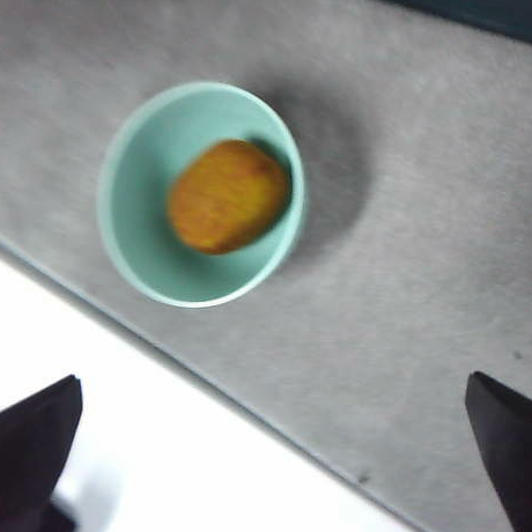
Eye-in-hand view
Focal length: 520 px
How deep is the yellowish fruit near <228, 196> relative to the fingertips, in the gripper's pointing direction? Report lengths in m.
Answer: 0.171 meters
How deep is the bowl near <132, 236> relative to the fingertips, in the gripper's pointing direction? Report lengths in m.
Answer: 0.186 meters
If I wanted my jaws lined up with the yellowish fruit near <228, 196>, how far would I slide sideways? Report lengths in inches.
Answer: 1.0 inches left
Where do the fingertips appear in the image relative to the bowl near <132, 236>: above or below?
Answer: below
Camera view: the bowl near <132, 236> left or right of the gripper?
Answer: left
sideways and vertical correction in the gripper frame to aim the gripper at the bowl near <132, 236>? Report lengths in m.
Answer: 0.083 meters left / 0.023 meters down
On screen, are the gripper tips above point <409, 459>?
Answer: yes
